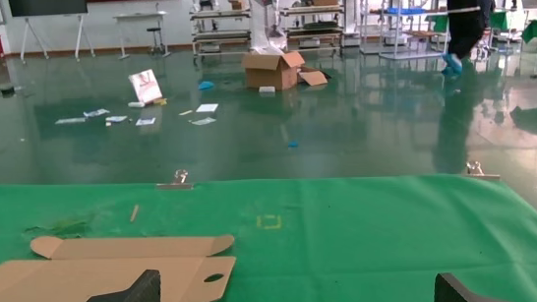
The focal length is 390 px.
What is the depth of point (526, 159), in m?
2.804
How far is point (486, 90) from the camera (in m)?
4.539
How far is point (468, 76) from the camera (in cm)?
517.0
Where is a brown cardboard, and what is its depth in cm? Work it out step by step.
Pixel: (267, 70)
Edge pixels: (246, 72), (296, 71)
Apparent size = √((296 - 246)² + (72 - 71)²) = 50 px
Real size ≈ 58.3 cm
Depth = focal length × real size / apparent size = 390 × 58.3 / 50 = 454.7 cm
